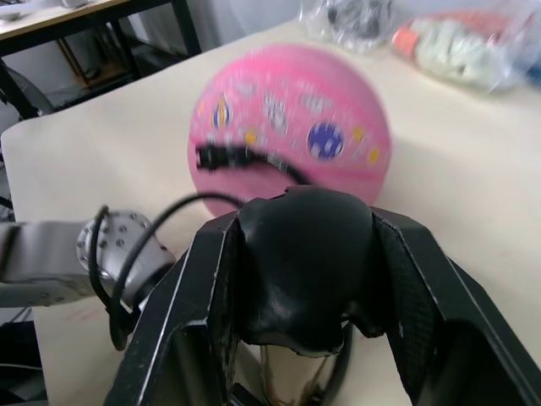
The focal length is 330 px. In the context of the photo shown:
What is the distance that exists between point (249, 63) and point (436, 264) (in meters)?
0.228

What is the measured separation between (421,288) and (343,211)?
2.7cm

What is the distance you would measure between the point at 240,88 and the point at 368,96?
101mm

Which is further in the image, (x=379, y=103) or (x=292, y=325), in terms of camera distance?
(x=379, y=103)

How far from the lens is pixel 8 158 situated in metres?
0.567

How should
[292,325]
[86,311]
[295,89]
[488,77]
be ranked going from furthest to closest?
[488,77]
[86,311]
[295,89]
[292,325]

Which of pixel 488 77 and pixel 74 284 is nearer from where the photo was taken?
pixel 74 284

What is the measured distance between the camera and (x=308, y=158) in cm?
22.8

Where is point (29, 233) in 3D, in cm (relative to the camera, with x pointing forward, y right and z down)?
(24.9, -18.7, 2.7)

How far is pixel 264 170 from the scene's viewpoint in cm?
22.6

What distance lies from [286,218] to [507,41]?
1.805 ft

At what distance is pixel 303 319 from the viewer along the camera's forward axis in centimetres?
6.7

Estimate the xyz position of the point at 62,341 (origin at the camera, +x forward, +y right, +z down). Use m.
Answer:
(0.295, -0.192, 0.131)

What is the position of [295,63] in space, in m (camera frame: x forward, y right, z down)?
(0.243, 0.018, -0.100)

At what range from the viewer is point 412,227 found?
0.237 ft

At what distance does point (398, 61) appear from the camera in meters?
0.587

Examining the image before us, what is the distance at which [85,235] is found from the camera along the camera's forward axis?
249 millimetres

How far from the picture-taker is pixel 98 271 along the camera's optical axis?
0.235 m

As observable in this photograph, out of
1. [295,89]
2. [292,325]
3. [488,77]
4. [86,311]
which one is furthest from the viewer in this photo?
[488,77]

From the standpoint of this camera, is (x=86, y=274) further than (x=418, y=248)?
Yes

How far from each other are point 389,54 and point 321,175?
0.493 metres

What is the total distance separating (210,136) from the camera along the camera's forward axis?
24.7cm
